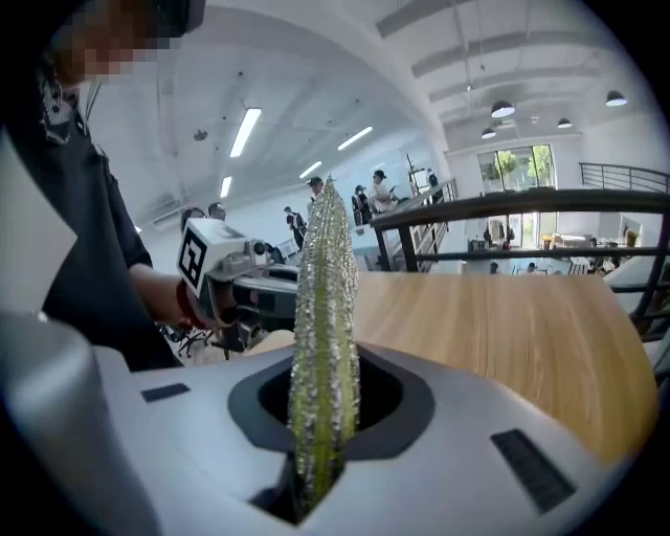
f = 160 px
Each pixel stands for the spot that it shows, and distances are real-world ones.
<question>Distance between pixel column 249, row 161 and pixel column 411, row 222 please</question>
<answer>About 557.6 cm.</answer>
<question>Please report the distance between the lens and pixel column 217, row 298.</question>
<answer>About 14.7 cm.</answer>
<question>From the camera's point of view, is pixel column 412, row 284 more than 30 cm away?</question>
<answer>Yes.</answer>
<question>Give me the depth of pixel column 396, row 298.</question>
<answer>About 58.3 cm.</answer>
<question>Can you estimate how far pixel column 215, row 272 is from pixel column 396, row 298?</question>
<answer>About 58.6 cm.</answer>
